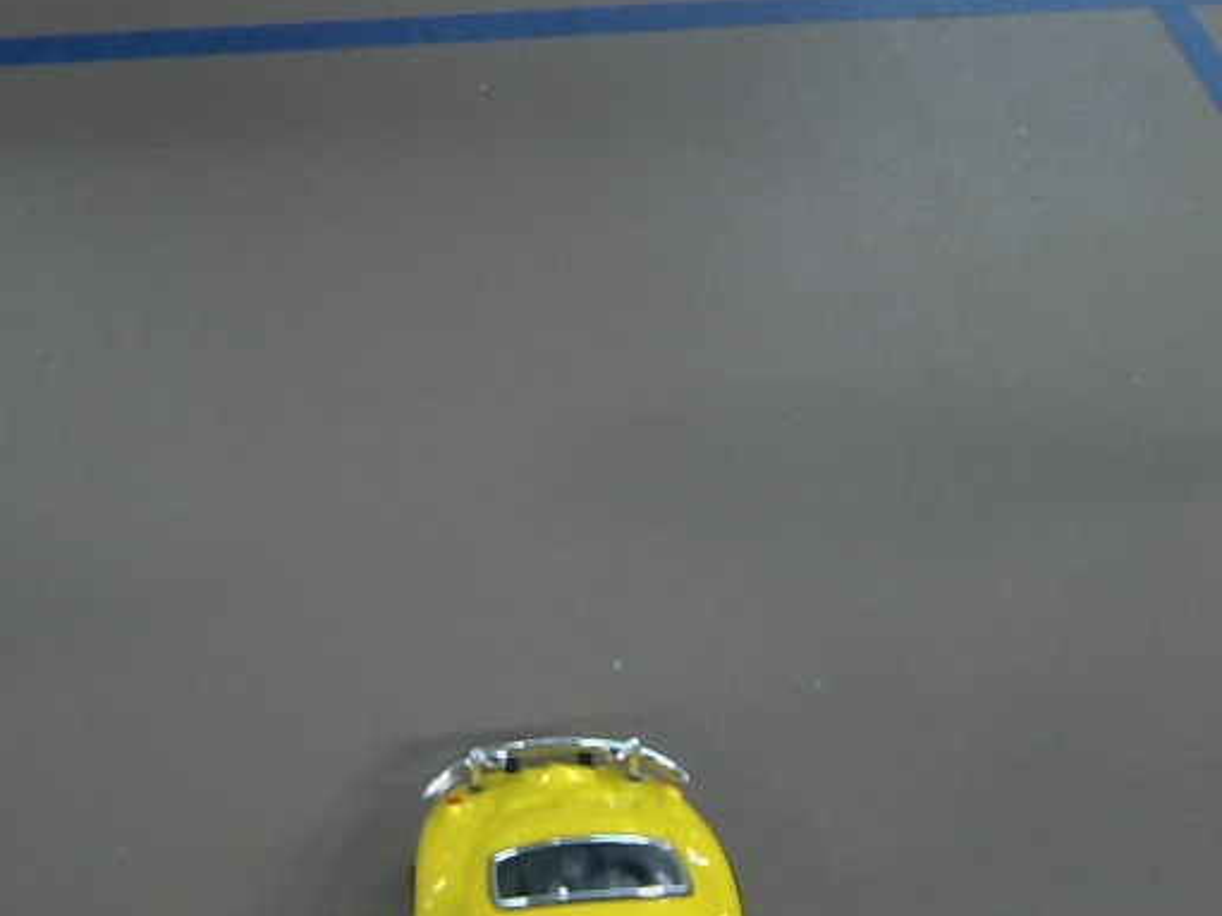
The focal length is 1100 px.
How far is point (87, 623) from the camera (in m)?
0.194
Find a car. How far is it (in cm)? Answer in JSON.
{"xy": [577, 890], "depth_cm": 14.3}
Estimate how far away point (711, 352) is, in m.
0.230
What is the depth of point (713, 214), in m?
0.250
